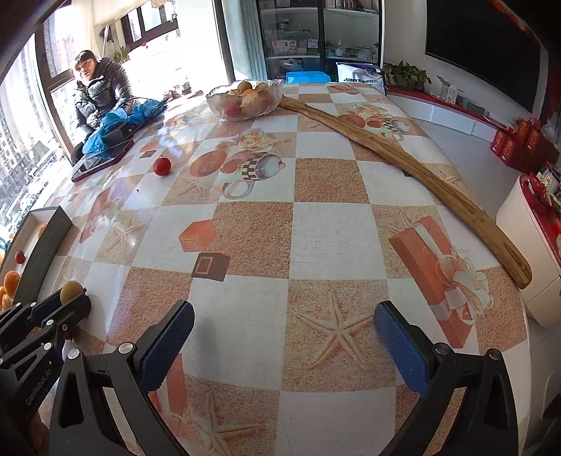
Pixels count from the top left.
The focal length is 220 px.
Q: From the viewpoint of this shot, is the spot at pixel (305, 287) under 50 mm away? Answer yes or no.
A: No
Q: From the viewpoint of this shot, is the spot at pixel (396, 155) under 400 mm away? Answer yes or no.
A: Yes
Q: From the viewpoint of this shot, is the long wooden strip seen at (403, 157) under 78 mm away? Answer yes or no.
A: No
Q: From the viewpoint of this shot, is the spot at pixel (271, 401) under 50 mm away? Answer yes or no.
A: No
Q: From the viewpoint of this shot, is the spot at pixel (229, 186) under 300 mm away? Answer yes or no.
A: Yes
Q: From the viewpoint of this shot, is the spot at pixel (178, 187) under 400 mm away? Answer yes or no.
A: Yes
